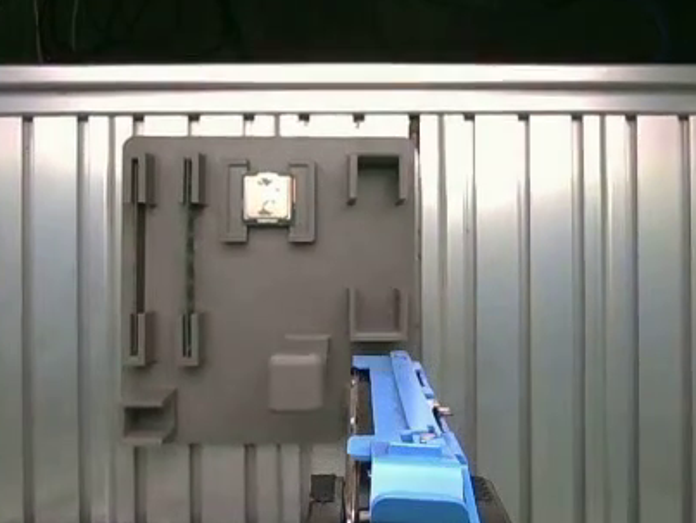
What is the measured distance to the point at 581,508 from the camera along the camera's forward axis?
499mm

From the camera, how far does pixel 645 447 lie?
49.9 cm

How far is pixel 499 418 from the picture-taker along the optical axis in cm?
49.8

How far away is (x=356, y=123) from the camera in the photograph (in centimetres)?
49.9

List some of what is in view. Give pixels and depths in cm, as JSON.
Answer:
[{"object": "grey fixture plate", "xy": [270, 287], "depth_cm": 48.5}, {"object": "disk", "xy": [408, 484], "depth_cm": 12.2}]

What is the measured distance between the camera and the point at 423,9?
1.320 meters

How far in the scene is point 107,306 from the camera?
0.497 metres

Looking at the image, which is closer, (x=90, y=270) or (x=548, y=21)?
(x=90, y=270)

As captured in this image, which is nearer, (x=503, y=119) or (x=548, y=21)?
(x=503, y=119)

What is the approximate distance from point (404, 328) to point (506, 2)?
3.494 ft

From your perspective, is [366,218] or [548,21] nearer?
[366,218]

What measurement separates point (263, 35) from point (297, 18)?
0.075 metres

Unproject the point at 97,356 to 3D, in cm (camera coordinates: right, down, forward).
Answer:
(-18.0, 6.8, 49.8)

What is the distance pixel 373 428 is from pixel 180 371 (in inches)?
13.78

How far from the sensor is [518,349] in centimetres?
49.7

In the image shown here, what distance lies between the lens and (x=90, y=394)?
0.498m

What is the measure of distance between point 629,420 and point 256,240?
302mm

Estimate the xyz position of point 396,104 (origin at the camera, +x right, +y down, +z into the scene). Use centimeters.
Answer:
(3.5, -11.4, 49.3)
